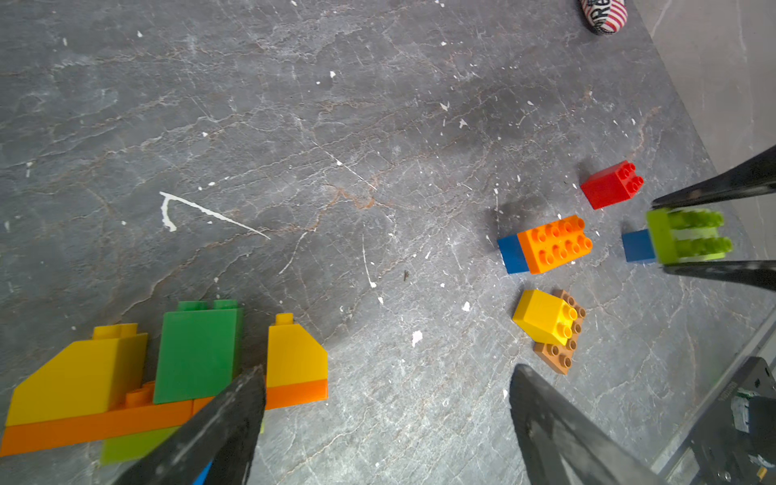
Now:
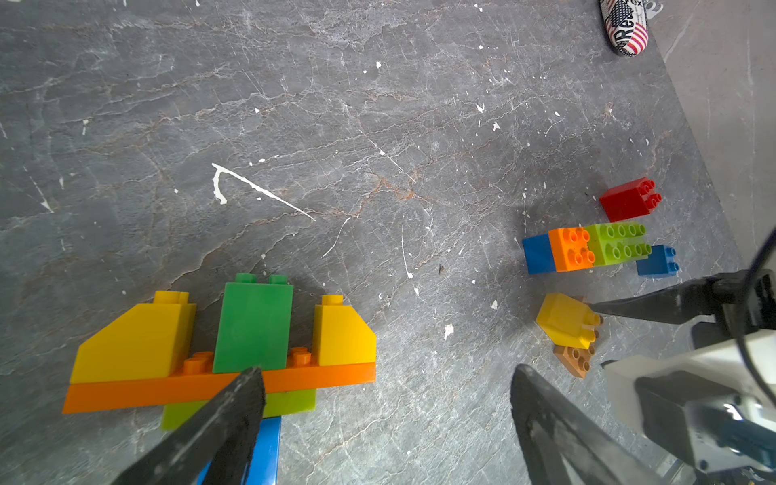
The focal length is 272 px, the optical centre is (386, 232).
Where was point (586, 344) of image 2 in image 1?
[563, 341]
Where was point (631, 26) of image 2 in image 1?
[607, 3]
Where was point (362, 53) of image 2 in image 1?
[314, 64]
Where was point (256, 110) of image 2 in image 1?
[204, 134]
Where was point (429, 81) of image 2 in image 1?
[388, 85]
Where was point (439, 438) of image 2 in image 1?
[410, 448]
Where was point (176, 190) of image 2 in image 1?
[124, 222]
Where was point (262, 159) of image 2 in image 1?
[212, 182]
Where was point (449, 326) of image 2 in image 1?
[417, 333]
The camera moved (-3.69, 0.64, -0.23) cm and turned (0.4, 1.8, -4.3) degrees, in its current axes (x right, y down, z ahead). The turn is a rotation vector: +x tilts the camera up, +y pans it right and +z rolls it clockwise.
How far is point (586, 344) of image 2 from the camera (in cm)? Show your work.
Match in image 1: (563, 341)
Lens distortion: small
Without the rotation = (563, 341) rotated by (-0.4, -1.8, 4.3) degrees = (543, 354)
Shift in x = 543 - 586 = -43 px
Pixels from centre = 543 - 386 = 157 px
Depth = (focal length * move right - pixels from centre * move ahead) / shift = (272 * (-3.69) - 157 * (-0.23)) / (-43) = (-1003.68 - (-36.11)) / (-43) = -967.57 / (-43) = 22.5 cm
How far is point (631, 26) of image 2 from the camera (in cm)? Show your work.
Match in image 1: (607, 3)
Lens distortion: small, but non-square pixels can throw off triangulation
Depth by eye: about 39.8 cm
